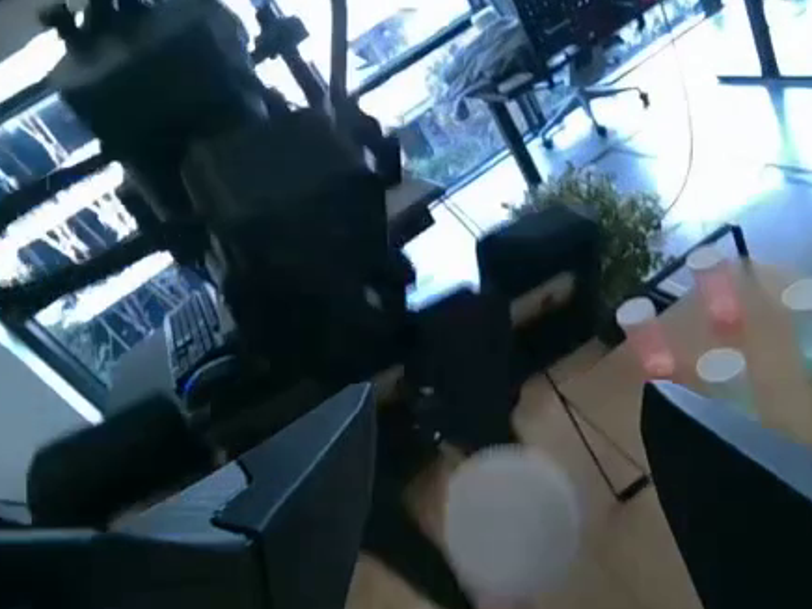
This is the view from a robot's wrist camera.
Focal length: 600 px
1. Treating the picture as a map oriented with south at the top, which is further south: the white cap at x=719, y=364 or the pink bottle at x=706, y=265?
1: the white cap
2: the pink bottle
2
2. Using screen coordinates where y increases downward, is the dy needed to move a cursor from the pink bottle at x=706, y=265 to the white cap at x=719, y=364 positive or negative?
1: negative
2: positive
2
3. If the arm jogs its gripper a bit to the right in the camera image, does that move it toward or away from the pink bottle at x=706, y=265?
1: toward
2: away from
1
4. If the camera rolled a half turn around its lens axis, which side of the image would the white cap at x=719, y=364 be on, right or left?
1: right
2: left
2
